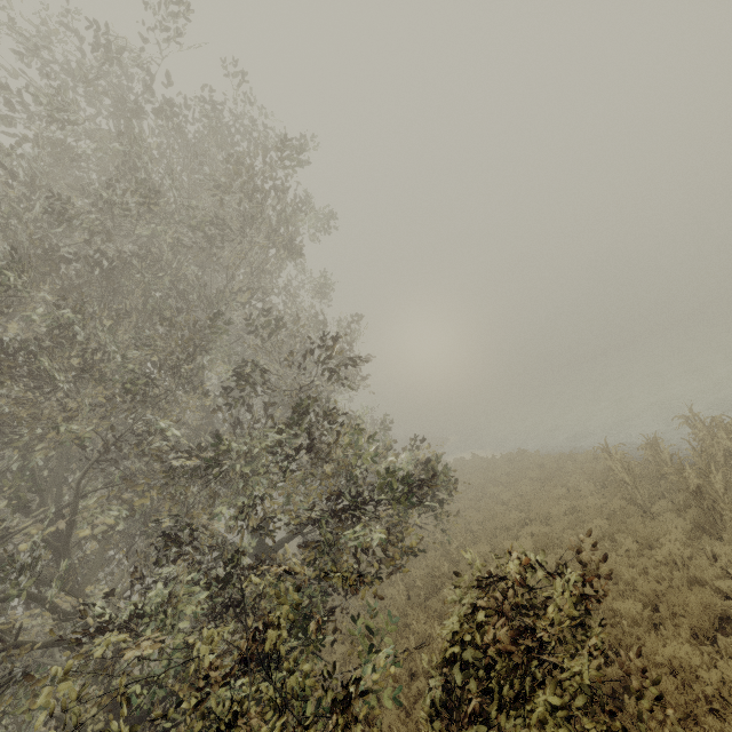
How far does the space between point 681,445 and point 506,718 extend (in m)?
15.2

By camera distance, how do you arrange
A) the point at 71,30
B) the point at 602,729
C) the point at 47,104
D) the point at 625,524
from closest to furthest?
the point at 602,729
the point at 47,104
the point at 71,30
the point at 625,524

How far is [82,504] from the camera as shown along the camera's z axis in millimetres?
6746

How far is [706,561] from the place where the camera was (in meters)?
7.68

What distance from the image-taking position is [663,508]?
33.5ft

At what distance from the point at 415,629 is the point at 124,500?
7.79m

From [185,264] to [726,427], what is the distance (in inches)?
578

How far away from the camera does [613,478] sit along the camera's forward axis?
40.7 ft

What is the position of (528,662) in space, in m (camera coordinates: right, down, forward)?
(2.02, 3.67, 4.53)

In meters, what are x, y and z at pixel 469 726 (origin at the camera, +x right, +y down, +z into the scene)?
(1.21, 4.20, 4.26)

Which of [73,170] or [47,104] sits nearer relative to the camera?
[47,104]

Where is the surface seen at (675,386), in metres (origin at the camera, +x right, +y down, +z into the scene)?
(20.87, 1.35, 24.69)

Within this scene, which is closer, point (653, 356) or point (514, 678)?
point (514, 678)

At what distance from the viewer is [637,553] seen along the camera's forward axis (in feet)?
29.5

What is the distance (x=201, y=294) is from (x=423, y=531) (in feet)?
46.1

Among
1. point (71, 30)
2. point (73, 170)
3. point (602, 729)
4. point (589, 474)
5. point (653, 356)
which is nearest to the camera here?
point (602, 729)

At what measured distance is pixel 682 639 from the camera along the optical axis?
6195 millimetres

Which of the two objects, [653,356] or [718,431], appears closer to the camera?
[718,431]

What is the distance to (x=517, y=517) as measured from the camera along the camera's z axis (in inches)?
527

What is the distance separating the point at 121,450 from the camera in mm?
5996
